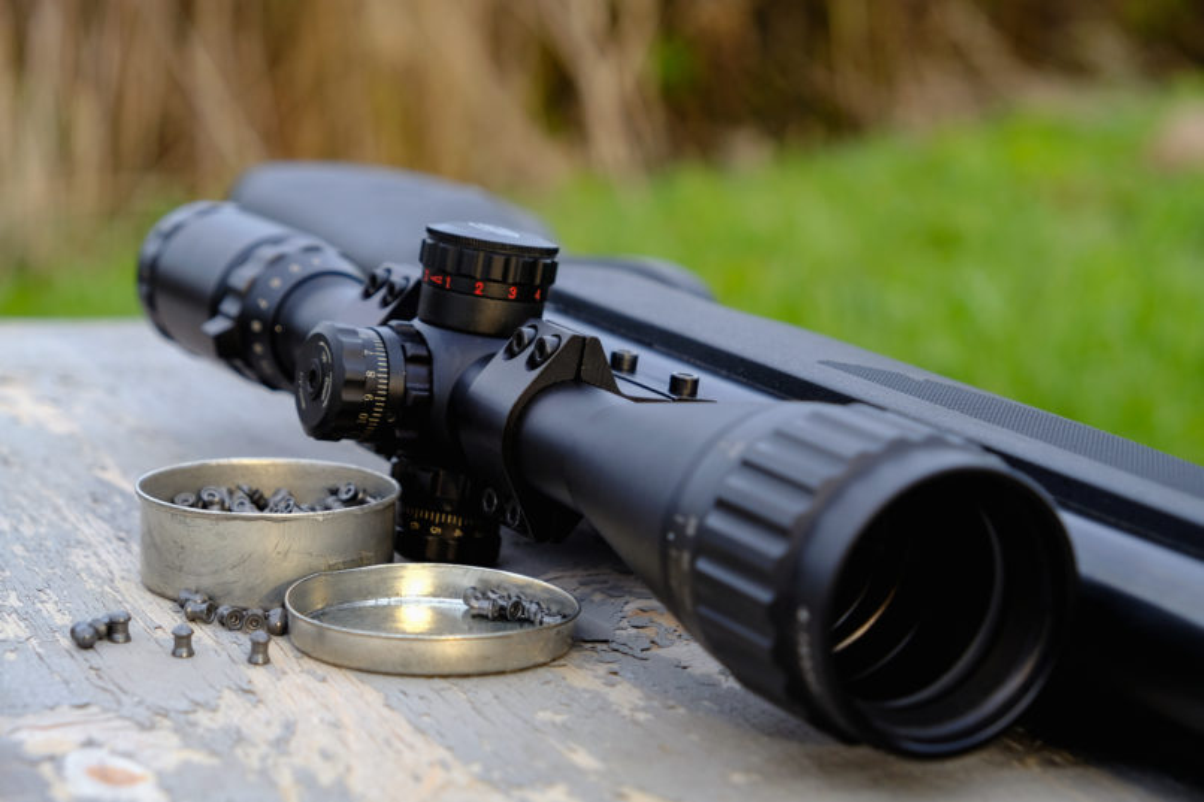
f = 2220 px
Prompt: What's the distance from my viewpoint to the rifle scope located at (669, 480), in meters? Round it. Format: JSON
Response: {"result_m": 0.41}

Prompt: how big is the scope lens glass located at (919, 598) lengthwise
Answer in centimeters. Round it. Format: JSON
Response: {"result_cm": 5}

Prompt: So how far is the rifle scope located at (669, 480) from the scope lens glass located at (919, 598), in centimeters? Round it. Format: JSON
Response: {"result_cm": 6}

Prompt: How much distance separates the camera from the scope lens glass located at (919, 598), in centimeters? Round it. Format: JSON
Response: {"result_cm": 43}

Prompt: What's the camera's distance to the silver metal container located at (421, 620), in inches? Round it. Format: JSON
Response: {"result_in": 19}

